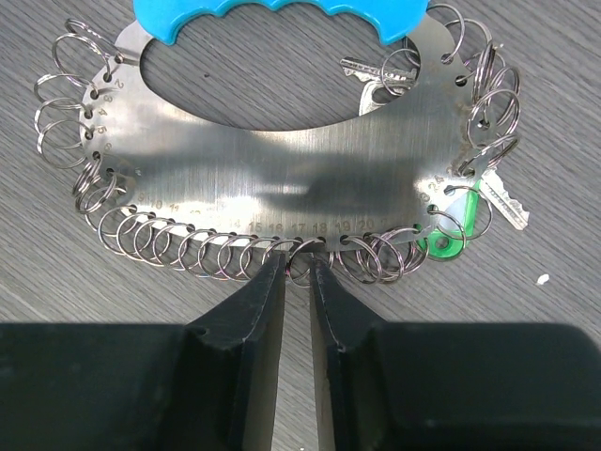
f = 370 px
The range from the camera to point [442, 289] is 16 centimetres.
The Euclidean distance from point [383, 51] to point [503, 117] measures 5 centimetres.
By my estimate, point [383, 51] is 15 centimetres from the camera.
The distance between the lens and point [401, 78] is 15 centimetres.
Point [572, 318] appears at a camera distance of 15 centimetres.
By my estimate, point [503, 117] is 14 centimetres from the camera.
